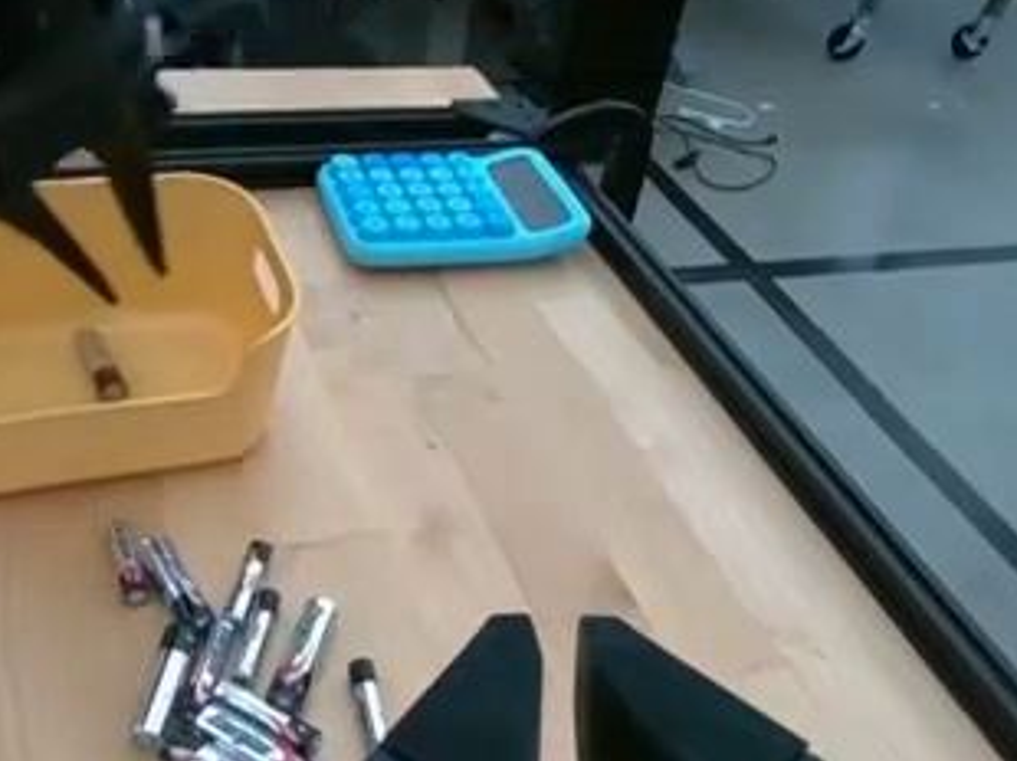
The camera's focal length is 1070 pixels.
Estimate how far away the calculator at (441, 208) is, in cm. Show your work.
Actual span ≈ 15.9 cm
Endpoints: (330, 213), (582, 203)
Span in the image = sqrt((582 - 330)^2 + (213 - 203)^2) = 252 px
Depth = focal length * actual span / span in the image = 1070 * 15.9 / 252 = 67.5 cm
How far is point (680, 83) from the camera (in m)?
3.186
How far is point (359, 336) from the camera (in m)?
0.579
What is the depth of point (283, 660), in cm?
40.4
